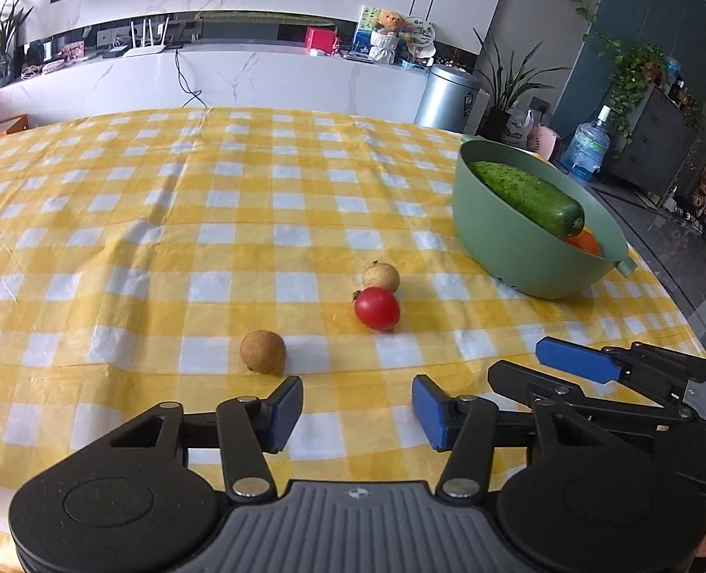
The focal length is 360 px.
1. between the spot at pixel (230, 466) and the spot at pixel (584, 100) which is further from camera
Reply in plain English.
As for the spot at pixel (230, 466) and the spot at pixel (584, 100), the farther away is the spot at pixel (584, 100).
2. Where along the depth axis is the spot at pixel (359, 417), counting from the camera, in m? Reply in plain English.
Along the camera's viewing axis, the spot at pixel (359, 417) is 0.197 m out.
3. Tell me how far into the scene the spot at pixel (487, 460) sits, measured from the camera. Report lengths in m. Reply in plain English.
The image puts the spot at pixel (487, 460) at a depth of 0.066 m.
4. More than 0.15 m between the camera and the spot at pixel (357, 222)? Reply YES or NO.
YES.
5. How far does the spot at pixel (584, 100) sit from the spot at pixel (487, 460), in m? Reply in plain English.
As the crow flies, the spot at pixel (487, 460) to the spot at pixel (584, 100) is 2.949 m.
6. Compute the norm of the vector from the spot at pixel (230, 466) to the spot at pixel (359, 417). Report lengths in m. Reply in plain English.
Taking depth into account, the spot at pixel (230, 466) and the spot at pixel (359, 417) are 0.141 m apart.
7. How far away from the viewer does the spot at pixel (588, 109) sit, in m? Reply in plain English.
Along the camera's viewing axis, the spot at pixel (588, 109) is 2.049 m out.
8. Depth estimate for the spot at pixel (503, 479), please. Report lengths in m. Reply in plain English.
The spot at pixel (503, 479) has a depth from the camera of 0.183 m.
